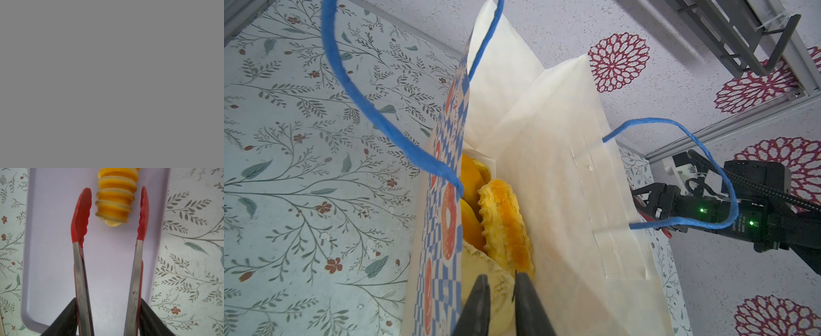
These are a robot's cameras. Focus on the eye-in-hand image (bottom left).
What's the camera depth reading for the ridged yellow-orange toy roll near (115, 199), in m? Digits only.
0.126

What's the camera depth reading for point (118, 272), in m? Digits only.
0.182

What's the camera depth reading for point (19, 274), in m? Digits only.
0.218

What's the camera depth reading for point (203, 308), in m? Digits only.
0.171

